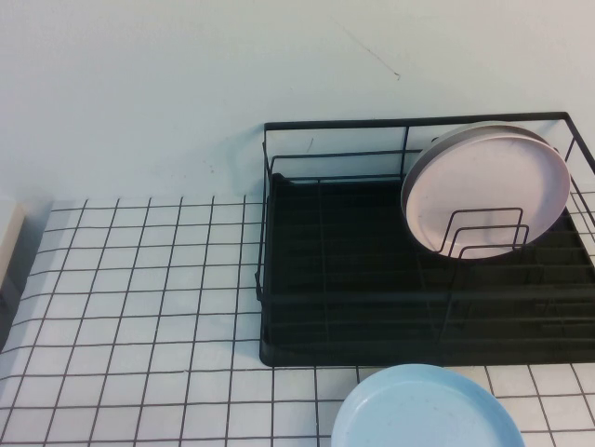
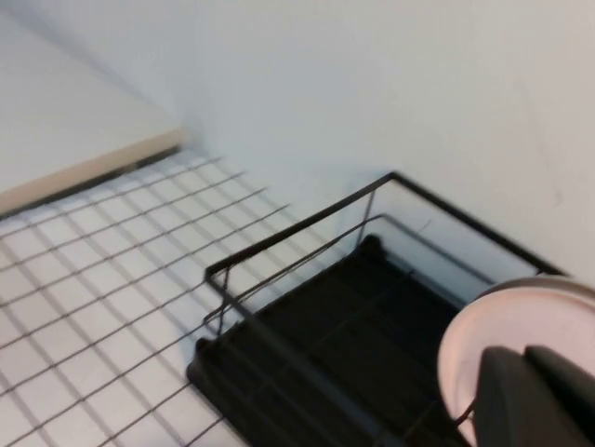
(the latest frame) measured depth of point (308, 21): 58.7 centimeters.
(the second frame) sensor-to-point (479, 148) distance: 51.3 centimeters.
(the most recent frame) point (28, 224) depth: 61.9 centimeters.
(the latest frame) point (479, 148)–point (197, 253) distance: 31.3 centimeters.
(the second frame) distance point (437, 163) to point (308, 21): 20.0 centimeters.
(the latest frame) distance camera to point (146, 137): 77.5 centimeters.
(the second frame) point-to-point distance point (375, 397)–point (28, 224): 41.1 centimeters.
